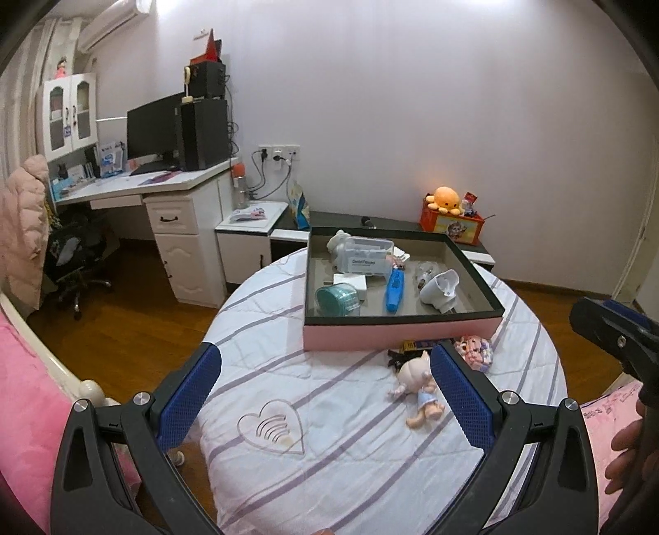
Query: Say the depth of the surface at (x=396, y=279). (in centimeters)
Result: I'd estimate 40.8 cm.
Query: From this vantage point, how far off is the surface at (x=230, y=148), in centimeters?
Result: 129.2 cm from the camera.
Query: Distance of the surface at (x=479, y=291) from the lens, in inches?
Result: The surface at (x=479, y=291) sits about 13.9 in away.
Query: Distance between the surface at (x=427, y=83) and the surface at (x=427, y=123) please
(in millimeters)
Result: Estimated: 237 mm.
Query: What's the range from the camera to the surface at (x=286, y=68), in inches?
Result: About 40.7 in from the camera.
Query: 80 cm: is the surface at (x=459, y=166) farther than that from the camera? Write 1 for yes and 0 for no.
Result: 1
